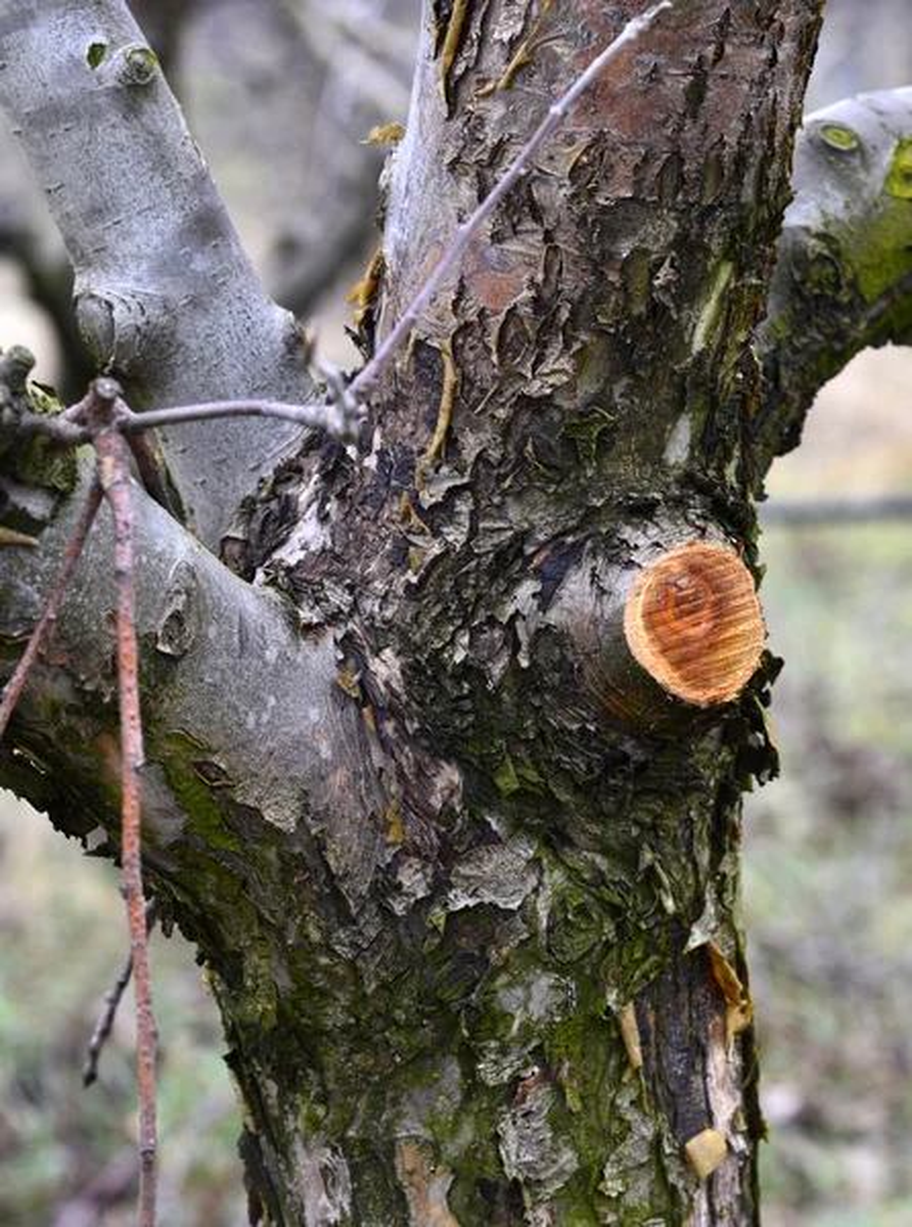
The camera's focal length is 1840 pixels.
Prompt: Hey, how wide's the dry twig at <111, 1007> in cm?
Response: About 0.4 centimeters.

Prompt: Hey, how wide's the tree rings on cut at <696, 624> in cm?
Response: About 4.7 centimeters.

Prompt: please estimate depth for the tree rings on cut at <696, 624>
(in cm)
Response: About 53.2 centimeters.

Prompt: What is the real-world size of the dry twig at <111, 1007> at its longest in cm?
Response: About 6.7 centimeters.

